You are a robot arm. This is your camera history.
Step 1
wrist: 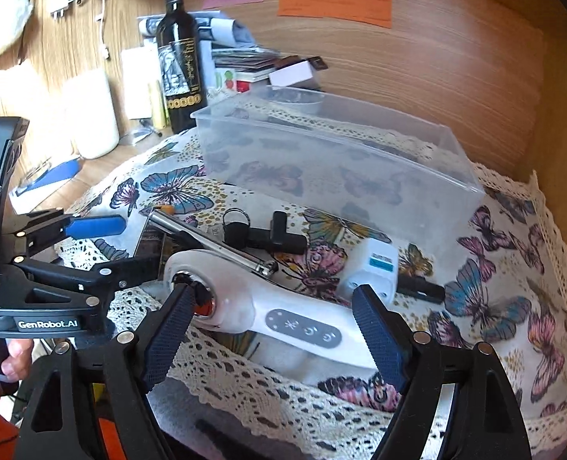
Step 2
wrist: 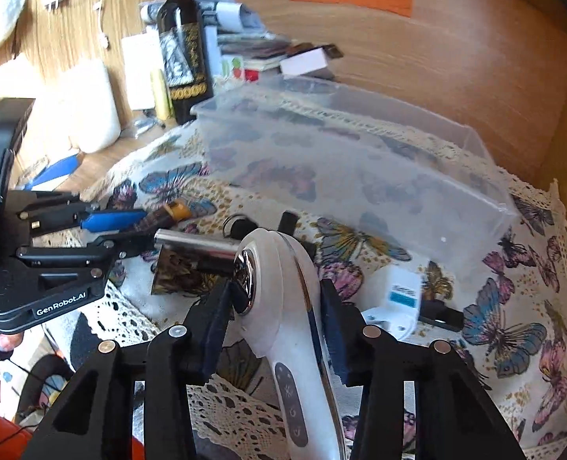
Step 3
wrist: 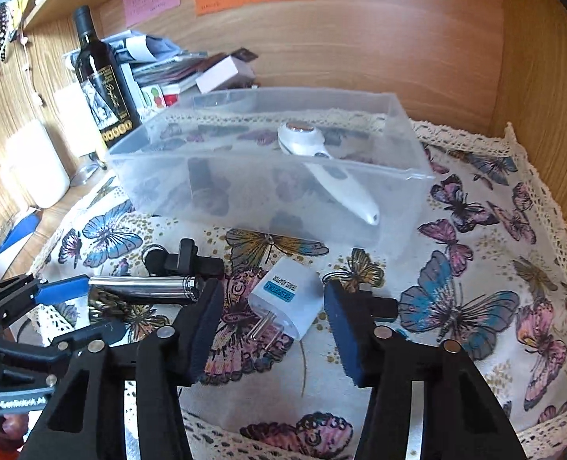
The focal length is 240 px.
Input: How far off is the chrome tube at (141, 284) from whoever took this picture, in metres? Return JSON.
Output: {"estimate_m": 0.140}
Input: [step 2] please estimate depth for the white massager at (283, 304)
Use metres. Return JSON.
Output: {"estimate_m": 0.094}
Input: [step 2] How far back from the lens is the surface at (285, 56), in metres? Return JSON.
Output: {"estimate_m": 0.307}
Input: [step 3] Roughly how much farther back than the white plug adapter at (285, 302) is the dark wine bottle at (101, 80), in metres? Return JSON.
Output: {"estimate_m": 0.110}
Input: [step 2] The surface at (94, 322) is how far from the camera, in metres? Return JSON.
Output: {"estimate_m": 0.118}
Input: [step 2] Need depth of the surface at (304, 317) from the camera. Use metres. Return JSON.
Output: {"estimate_m": 0.095}
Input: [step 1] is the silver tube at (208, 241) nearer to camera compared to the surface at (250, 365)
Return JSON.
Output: {"estimate": false}
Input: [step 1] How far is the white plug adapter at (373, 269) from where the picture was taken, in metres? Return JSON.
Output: {"estimate_m": 0.126}
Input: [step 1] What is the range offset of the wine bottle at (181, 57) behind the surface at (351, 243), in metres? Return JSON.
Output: {"estimate_m": 0.081}
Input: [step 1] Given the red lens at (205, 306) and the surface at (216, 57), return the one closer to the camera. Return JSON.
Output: {"estimate": "red lens at (205, 306)"}
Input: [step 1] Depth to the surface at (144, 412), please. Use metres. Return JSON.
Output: {"estimate_m": 0.040}
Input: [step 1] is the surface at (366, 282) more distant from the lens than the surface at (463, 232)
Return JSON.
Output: {"estimate": false}
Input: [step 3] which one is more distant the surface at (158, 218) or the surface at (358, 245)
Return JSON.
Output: {"estimate": "surface at (158, 218)"}
